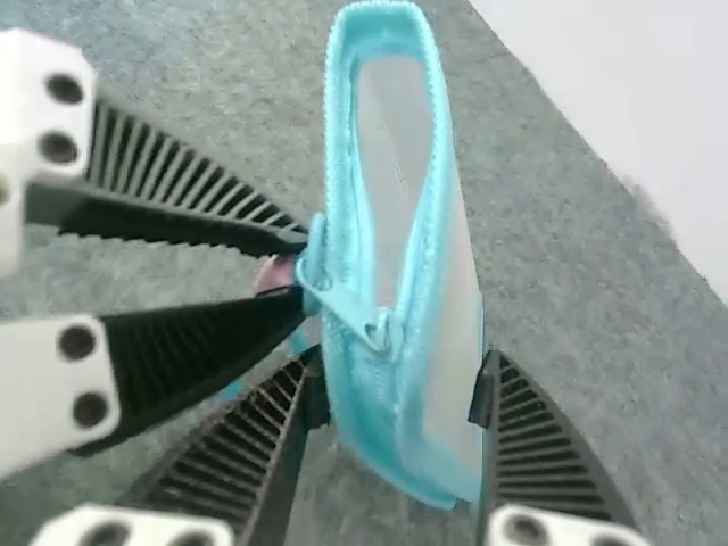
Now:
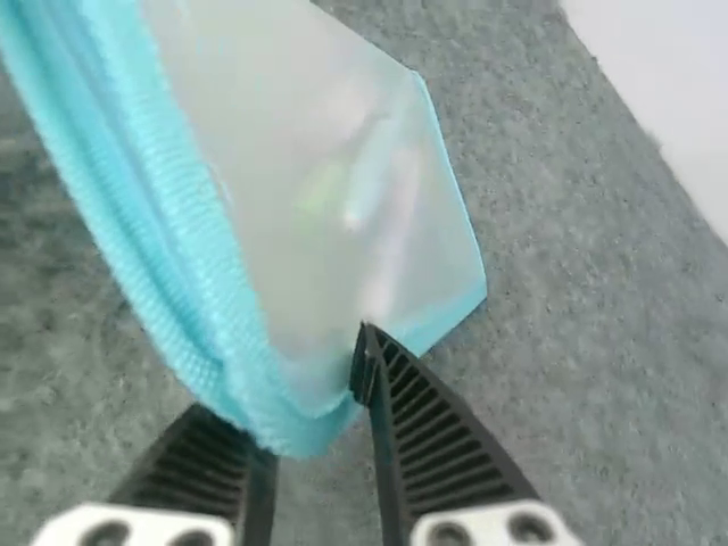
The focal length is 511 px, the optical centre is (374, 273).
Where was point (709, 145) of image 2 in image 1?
out of view
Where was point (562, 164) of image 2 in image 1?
[699, 433]
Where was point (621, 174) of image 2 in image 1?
out of view
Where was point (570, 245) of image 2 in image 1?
[710, 512]
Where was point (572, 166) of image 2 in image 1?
[708, 436]
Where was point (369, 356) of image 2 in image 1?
on the gripper
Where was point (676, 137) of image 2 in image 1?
out of view
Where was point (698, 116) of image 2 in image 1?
out of view
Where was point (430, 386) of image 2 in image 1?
on the gripper
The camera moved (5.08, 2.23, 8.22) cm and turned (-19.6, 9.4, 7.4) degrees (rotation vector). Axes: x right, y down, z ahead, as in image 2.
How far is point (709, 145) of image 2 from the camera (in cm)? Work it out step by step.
In image 1: out of view, so can't triangulate
Depth by eye: about 37.2 cm
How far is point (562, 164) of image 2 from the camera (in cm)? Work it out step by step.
In image 1: (699, 433)
Lens distortion: small
Corrected for the turn = (699, 433) rotated by (19.6, -9.4, -7.4) degrees = (588, 215)
Parallax in y = 215 - 164 = 51 px
Pixels from centre = 215 - 273 = -58 px
Depth = (focal length * move down - pixels from centre * move ahead) / parallax = (511 * 2.23 - (-58) * 8.22) / 51 = (1139.53 - (-476.76)) / 51 = 1616.29 / 51 = 31.7 cm
